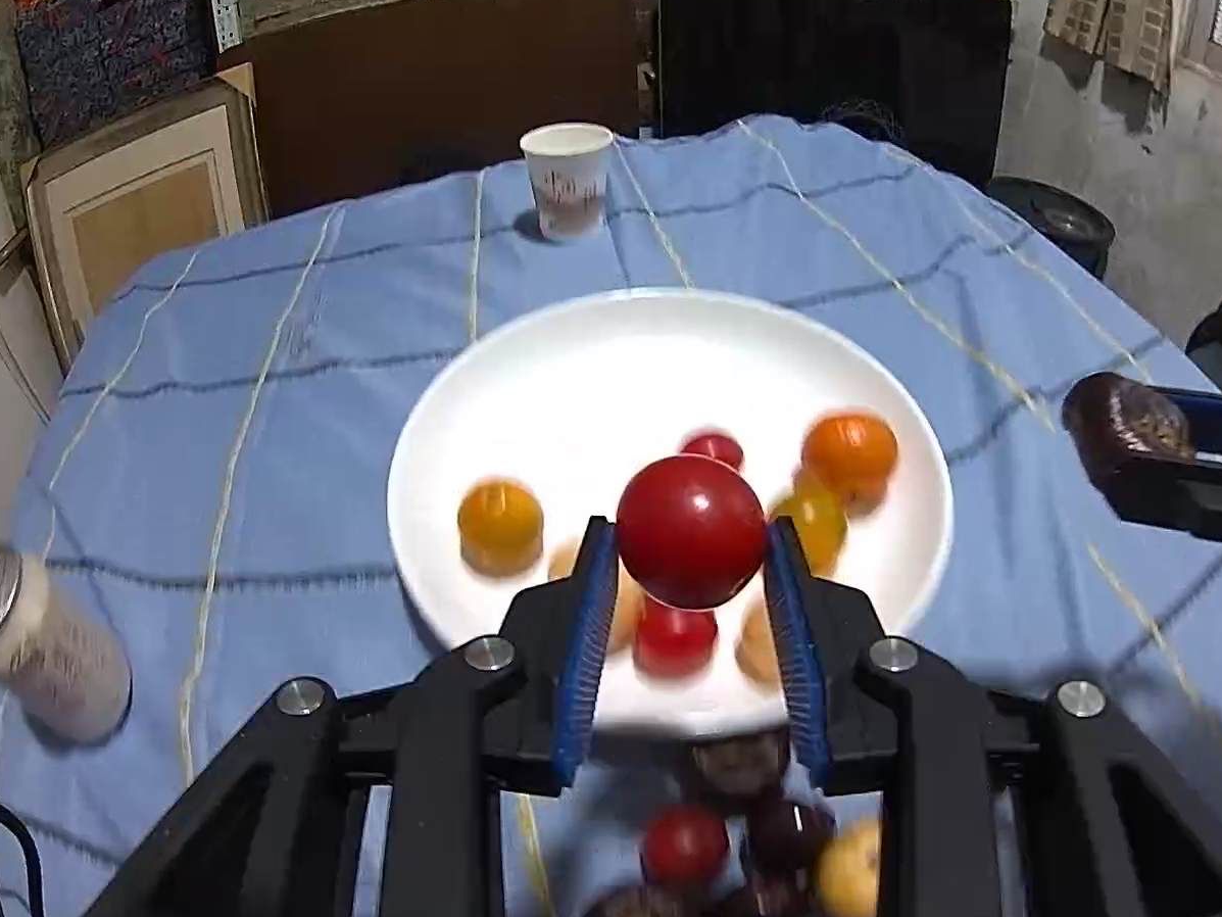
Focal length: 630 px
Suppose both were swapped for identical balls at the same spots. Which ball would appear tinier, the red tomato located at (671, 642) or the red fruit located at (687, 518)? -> the red tomato
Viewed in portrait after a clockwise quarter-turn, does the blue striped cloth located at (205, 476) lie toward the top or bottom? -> top
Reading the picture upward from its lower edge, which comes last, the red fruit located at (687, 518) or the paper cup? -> the paper cup
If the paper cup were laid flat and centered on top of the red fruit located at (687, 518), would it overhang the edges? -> yes
